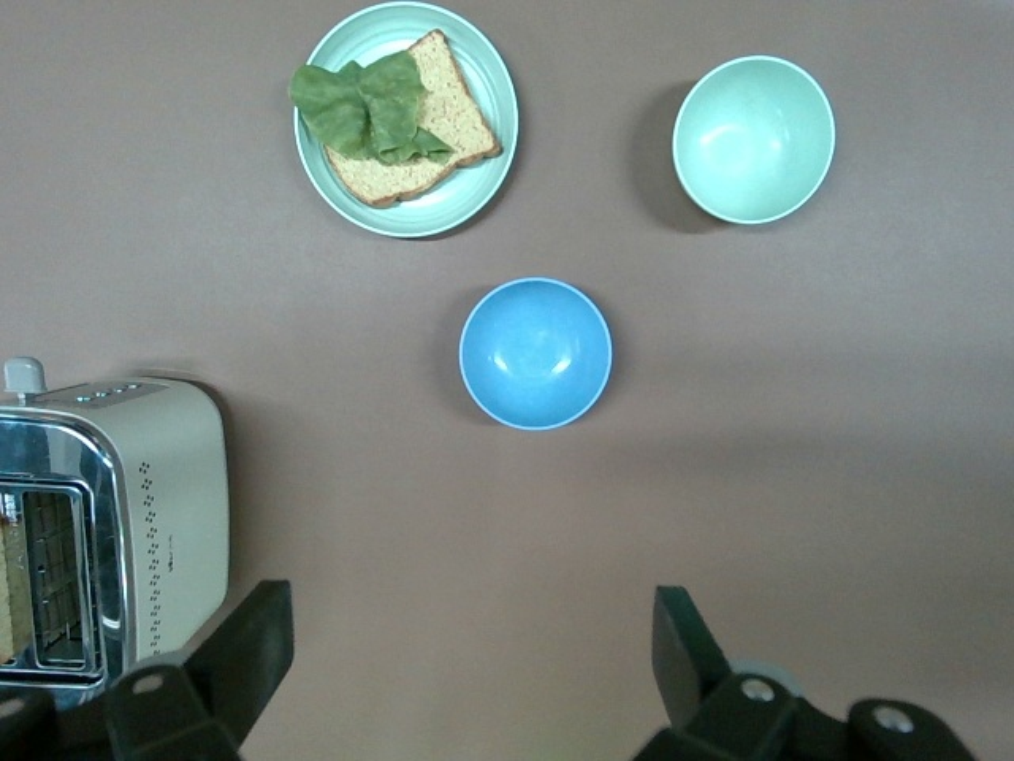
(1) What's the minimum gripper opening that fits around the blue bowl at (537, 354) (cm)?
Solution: ~13.7 centimeters
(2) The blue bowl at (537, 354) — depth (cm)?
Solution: ~58.4 centimeters
